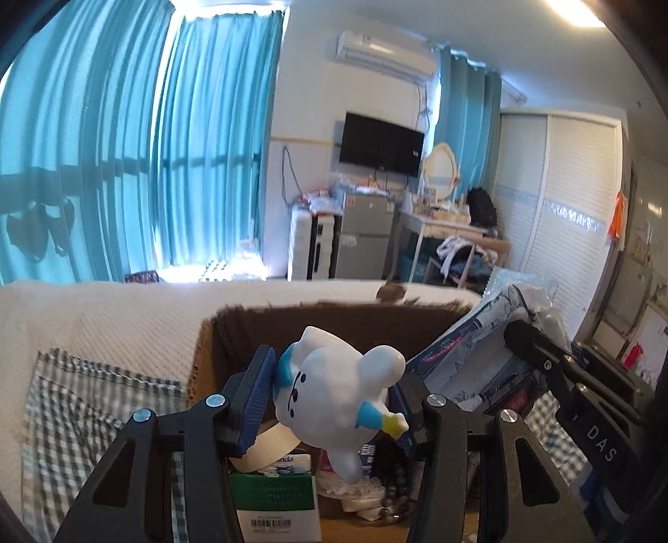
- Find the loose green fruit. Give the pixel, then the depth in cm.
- Loose green fruit not visible
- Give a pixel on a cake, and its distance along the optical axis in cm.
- Not visible
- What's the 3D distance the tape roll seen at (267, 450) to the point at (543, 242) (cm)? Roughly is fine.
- 242 centimeters
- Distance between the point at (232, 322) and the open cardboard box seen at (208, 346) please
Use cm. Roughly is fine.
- 3 centimeters
